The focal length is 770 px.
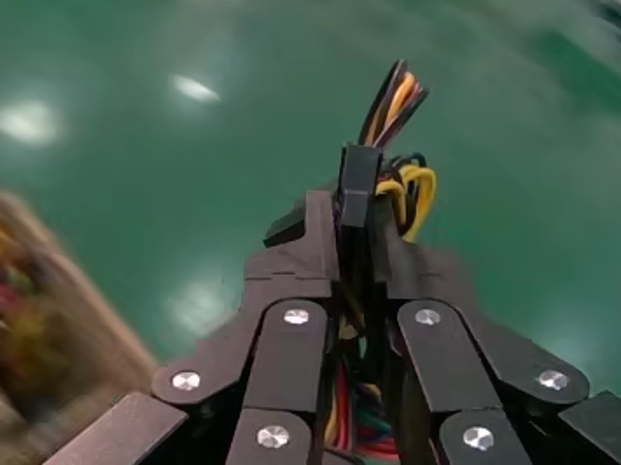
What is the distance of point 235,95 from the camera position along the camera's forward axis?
2.811m

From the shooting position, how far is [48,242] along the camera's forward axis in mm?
588

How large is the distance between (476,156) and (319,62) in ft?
2.565

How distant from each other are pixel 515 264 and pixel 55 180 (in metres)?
1.539

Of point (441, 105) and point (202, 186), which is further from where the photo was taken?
point (441, 105)

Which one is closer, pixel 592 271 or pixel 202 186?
pixel 202 186

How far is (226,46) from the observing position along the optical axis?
306.8cm

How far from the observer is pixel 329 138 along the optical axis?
2.837 metres

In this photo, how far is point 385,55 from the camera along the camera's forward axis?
11.695 feet

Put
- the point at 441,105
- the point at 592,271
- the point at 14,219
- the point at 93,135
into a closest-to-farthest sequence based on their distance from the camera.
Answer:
the point at 14,219, the point at 93,135, the point at 592,271, the point at 441,105

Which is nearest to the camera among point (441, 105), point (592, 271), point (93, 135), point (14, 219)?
point (14, 219)

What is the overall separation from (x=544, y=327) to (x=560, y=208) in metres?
0.762

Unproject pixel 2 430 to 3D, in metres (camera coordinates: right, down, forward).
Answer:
(-0.200, 0.128, 0.494)

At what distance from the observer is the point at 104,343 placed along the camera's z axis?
55.6 cm

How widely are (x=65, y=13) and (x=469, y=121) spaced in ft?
5.713

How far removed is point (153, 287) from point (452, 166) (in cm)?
148.0

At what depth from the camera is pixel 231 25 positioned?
10.518 ft

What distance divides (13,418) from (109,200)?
170.9 centimetres

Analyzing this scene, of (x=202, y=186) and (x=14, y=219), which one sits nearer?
(x=14, y=219)

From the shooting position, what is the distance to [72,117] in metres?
2.361

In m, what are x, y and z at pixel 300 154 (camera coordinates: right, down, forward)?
(-0.039, -0.275, 2.680)

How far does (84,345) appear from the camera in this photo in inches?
22.39

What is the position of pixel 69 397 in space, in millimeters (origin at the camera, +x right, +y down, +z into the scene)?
(-183, 125, 579)
